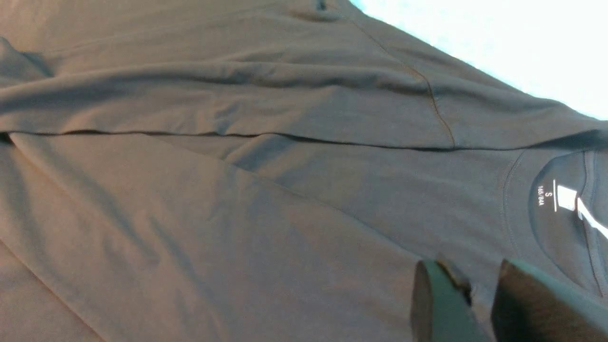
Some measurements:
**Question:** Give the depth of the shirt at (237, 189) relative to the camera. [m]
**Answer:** 0.384 m.

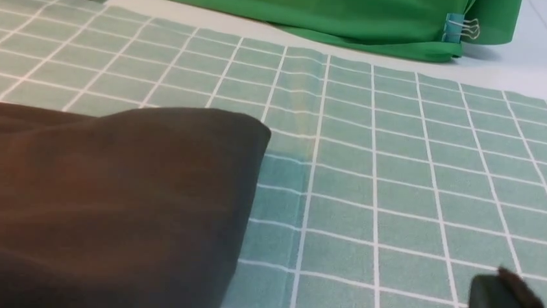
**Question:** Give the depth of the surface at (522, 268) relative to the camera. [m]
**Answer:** 0.377 m.

